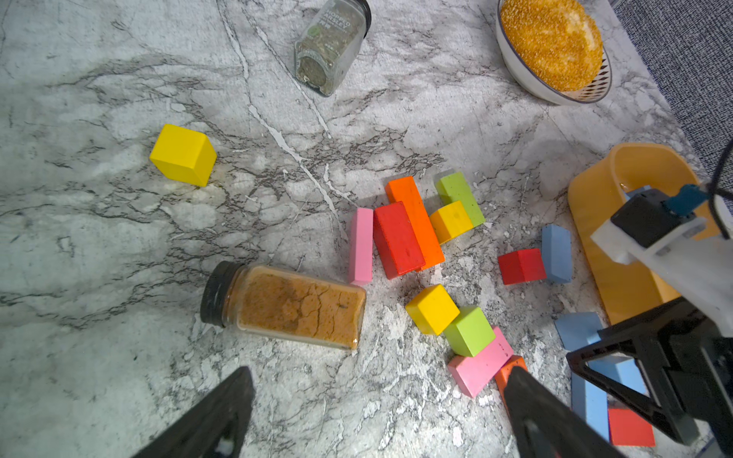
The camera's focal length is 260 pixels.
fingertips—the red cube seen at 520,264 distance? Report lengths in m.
0.214 m
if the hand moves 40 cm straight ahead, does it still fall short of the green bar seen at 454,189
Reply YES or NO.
NO
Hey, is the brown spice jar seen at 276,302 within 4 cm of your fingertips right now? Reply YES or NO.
NO
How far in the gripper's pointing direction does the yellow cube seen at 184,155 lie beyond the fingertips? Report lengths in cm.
13.1 cm
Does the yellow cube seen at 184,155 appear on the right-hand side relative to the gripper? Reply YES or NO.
NO
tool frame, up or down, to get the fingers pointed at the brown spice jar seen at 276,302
down
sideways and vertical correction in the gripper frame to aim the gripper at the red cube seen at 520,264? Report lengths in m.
right: 0.144 m, down: 0.052 m
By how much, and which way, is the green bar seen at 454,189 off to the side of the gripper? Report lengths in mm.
right: 84 mm
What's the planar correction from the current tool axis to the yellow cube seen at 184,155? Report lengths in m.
left: 0.140 m, up: 0.051 m
